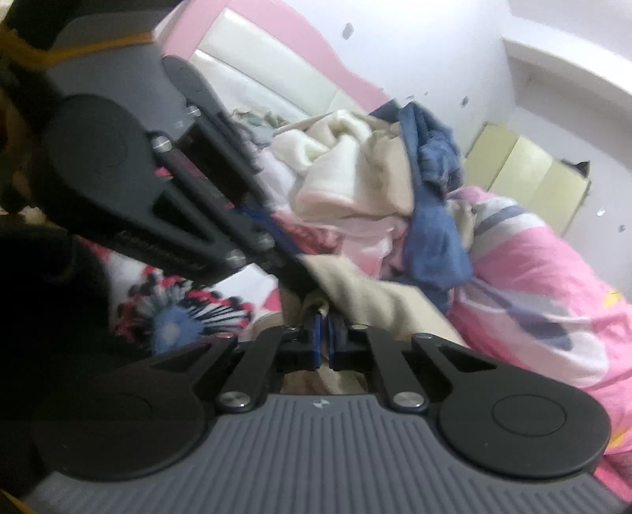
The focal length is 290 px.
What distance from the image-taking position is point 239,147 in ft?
0.50

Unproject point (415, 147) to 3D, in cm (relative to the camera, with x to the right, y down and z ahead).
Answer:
(15.2, -15.8, 44.1)

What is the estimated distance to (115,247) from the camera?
0.254 ft

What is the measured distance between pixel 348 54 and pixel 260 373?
1538mm

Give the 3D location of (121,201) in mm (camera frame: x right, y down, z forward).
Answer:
(-57, -13, 70)

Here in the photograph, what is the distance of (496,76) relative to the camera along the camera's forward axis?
1952 mm

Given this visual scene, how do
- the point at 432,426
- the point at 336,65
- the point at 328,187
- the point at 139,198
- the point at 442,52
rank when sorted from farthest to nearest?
the point at 442,52
the point at 336,65
the point at 328,187
the point at 139,198
the point at 432,426

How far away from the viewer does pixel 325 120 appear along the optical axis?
1.731ft

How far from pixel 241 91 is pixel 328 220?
0.84m

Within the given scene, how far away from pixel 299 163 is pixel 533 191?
2238 mm

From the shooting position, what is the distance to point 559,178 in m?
1.73

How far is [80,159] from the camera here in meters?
0.06

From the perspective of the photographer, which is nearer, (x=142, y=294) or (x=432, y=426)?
(x=432, y=426)

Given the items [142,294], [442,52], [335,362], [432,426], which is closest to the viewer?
[432,426]

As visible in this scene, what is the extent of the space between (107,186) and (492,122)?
2992 millimetres

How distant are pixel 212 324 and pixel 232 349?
10.7cm

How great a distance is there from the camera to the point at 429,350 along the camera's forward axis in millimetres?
80

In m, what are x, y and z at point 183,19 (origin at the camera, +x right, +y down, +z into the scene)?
(-0.489, -0.802, 0.732)

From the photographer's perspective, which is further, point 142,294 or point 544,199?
point 544,199

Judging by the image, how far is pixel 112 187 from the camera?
6.9 cm

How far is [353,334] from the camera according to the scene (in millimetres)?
109

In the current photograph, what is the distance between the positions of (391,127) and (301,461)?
53.4 cm

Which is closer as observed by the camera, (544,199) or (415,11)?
(415,11)
